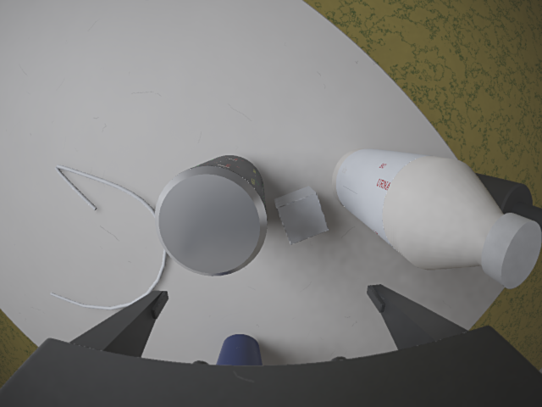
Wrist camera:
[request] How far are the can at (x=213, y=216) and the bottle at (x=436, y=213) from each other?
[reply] About 11.5cm apart.
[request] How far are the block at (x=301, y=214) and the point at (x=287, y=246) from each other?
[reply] About 5.8cm apart.
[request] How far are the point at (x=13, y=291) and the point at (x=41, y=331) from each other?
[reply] About 8.1cm apart.
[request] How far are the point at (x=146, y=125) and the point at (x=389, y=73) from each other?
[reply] About 118.3cm apart.
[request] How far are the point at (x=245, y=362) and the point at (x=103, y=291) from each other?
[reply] About 19.6cm apart.
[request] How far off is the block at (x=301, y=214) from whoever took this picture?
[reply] 23.6cm.
